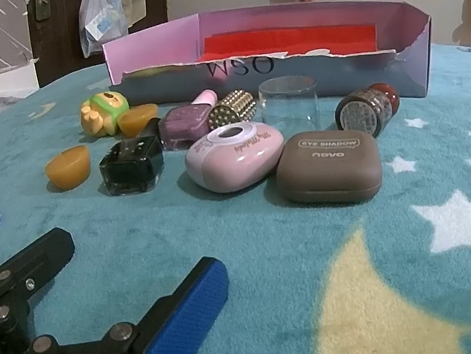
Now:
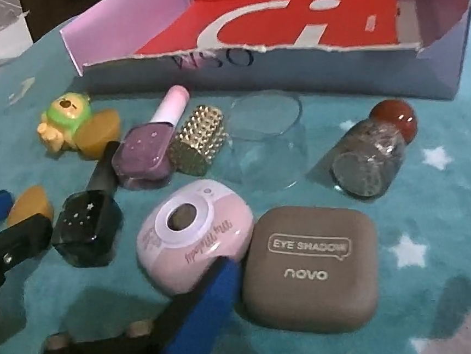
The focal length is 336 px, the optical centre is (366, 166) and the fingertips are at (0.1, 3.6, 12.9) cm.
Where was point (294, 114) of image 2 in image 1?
[311, 83]
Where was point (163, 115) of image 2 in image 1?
[200, 101]
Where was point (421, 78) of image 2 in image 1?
[399, 77]
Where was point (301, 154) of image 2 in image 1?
[314, 124]
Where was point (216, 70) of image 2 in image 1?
[241, 78]
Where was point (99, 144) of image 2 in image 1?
[142, 121]
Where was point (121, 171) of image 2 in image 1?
[165, 132]
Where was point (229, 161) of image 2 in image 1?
[262, 117]
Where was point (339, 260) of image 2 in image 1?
[351, 148]
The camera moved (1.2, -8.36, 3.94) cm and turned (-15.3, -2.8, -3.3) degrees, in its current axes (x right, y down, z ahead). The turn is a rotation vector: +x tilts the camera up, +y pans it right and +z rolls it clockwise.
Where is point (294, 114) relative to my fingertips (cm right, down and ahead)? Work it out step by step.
Same point in image 1: (311, 83)
Lens distortion: small
Without the rotation = (311, 83) rotated by (15.3, 2.8, 3.3) degrees = (331, -24)
Disparity in y = -24 − 114 = -138 px
Pixels from centre = -24 − 166 = -190 px
Depth = (focal length × move down − pixels from centre × move ahead) ÷ disparity = (336 × (-8.36) − (-190) × 3.94) ÷ (-138) = (-2808.96 − (-748.6)) ÷ (-138) = -2060.36 ÷ (-138) = 14.9 cm
Right of the camera = (x − centre x) × depth ÷ focal length = (294 − 366) × 14.9 ÷ 336 = -3.2 cm
Down from the camera = (y − centre y) × depth ÷ focal length = (114 − 166) × 14.9 ÷ 336 = -2.3 cm
Offset = (right, down, depth) − fingertips = (-3.2, -2.3, 14.9) − (0.1, 3.6, 12.9) = (-3.3, -5.9, 2.0) cm
Between the fingers? no
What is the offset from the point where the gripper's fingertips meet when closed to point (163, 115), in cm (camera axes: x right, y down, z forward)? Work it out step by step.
Same point in image 1: (200, 101)
Lens distortion: large, but it has little effect on this depth
Without the rotation = (200, 101) rotated by (15.3, 2.8, 3.3) degrees = (212, -7)
Disparity in y = -7 − 115 = -122 px
Pixels from centre = -7 − 166 = -173 px
Depth = (focal length × move down − pixels from centre × move ahead) ÷ disparity = (336 × (-8.36) − (-173) × 3.94) ÷ (-122) = (-2808.96 − (-681.62)) ÷ (-122) = -2127.34 ÷ (-122) = 17.4 cm
Right of the camera ≈ -12.1 cm
Down from the camera ≈ -3.1 cm
Offset = (right, down, depth) − fingertips = (-12.1, -3.1, 17.4) − (0.1, 3.6, 12.9) = (-12.2, -6.7, 4.5) cm
Between the fingers? no
